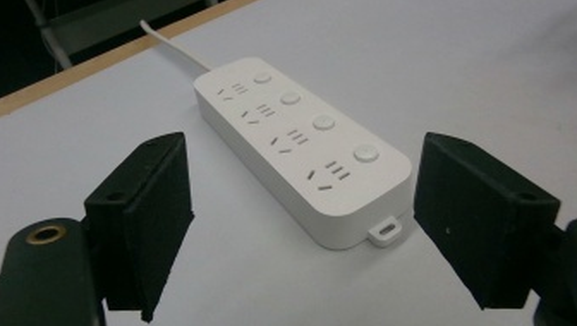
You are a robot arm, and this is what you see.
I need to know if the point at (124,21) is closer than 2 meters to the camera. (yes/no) yes
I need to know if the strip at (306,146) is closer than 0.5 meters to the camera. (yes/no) yes
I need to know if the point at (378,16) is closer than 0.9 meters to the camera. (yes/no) yes
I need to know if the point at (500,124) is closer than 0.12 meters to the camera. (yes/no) no
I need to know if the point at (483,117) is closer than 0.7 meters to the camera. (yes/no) yes
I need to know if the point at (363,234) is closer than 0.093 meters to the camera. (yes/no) no
